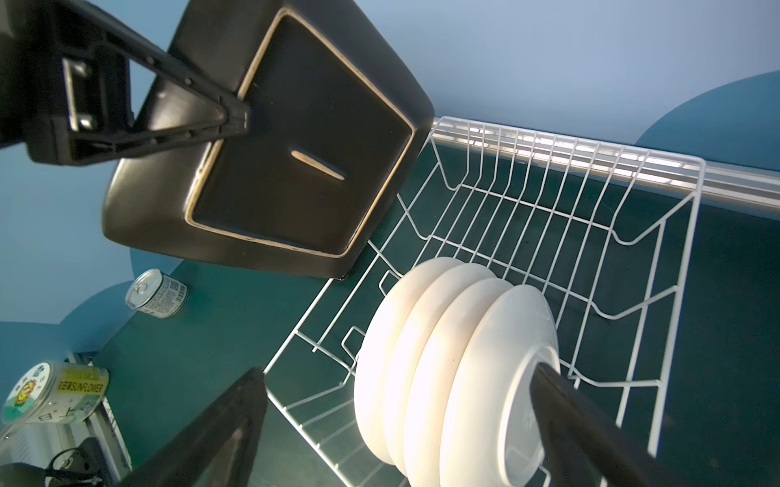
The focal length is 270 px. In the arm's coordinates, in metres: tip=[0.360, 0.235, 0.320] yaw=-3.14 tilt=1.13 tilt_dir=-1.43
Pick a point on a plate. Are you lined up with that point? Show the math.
Plate: pixel (391, 315)
Going straight down, the gripper lands at: (438, 411)
Error right in the image ≈ -0.032 m
Error up in the image ≈ 0.064 m
Image right, in the arm's axes = (cos(yaw), sin(yaw)) = (cos(-3.14), sin(-3.14)) = (-1.000, -0.002)
Image up, in the arm's axes = (-sin(yaw), cos(yaw)) = (0.002, -1.000)
Move = error right * image right + error up * image up = -0.032 * (-1.000, -0.002) + 0.064 * (0.002, -1.000) = (0.032, -0.064) m
Target = tip + move = (0.360, 0.235) + (0.032, -0.064) = (0.392, 0.171) m
Length of the move = sqrt(0.032^2 + (-0.064)^2) = 0.072 m
Lined up (within 0.02 m)? 0.072 >= 0.02, so no
